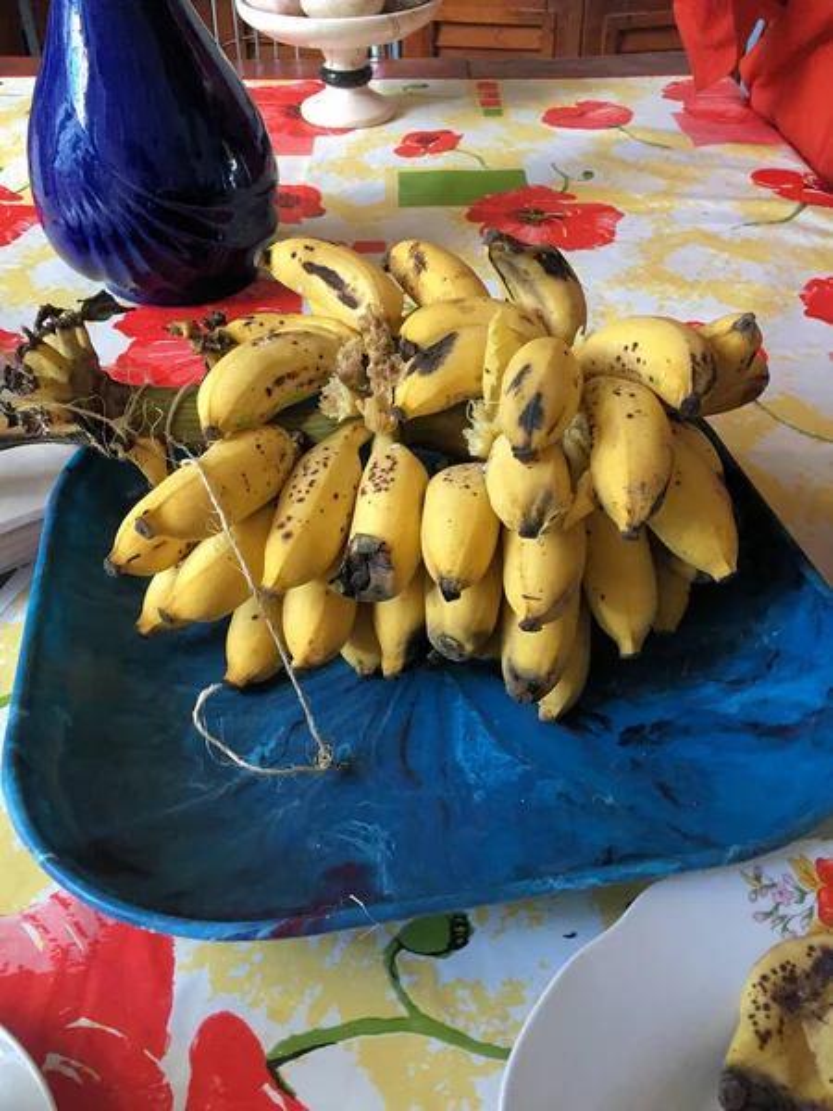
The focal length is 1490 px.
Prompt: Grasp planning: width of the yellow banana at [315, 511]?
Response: ~4 cm

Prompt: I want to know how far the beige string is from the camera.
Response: ~75 cm

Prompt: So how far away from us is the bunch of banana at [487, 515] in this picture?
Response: ~72 cm

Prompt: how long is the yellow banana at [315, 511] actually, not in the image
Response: ~9 cm

